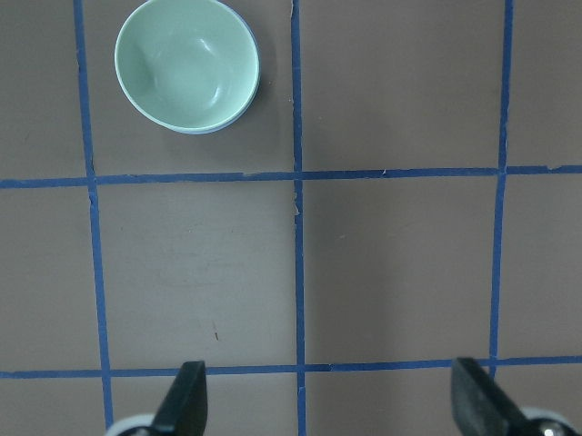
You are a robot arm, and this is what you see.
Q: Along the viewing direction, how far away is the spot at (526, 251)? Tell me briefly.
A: In camera coordinates, the spot at (526, 251) has a depth of 51.2 centimetres.
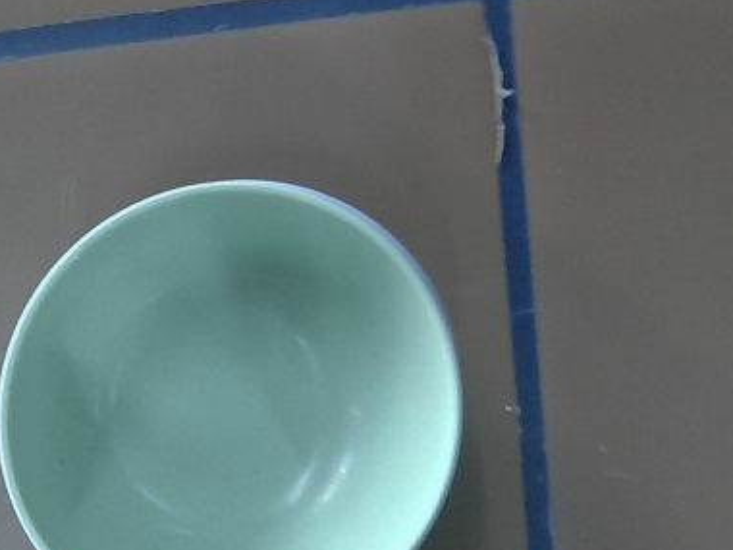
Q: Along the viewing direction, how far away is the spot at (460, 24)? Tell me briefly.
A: In camera coordinates, the spot at (460, 24) has a depth of 32.9 centimetres.
